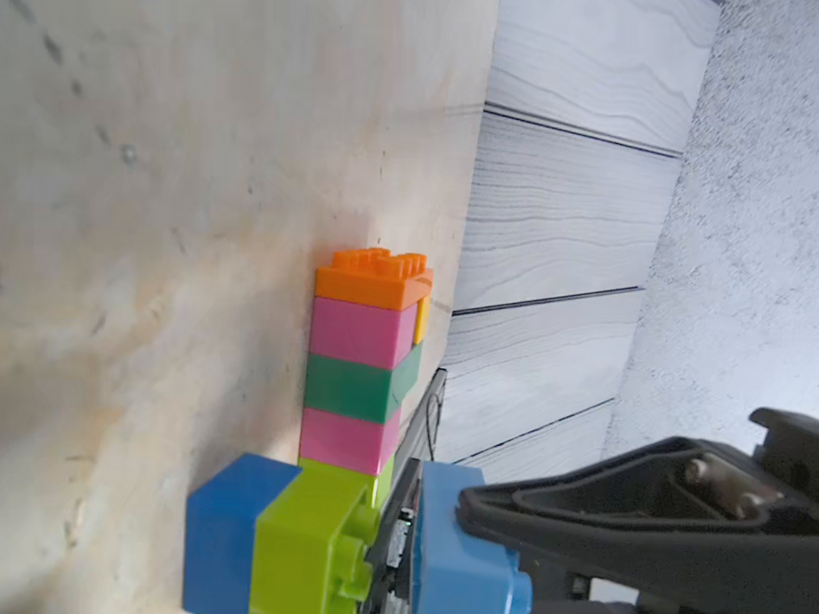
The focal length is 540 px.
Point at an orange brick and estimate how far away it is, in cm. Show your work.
Location: (382, 280)
Edge pixels: (370, 305), (379, 248)
Size in the image = sqrt((379 - 370)^2 + (305 - 248)^2) = 58 px
Physical size: about 2.0 cm
Distance from the camera = focal length * physical size / size in the image = 540 * 2.0 / 58 = 18.6 cm
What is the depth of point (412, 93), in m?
0.267
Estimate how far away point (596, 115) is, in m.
0.583
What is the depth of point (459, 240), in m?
0.582
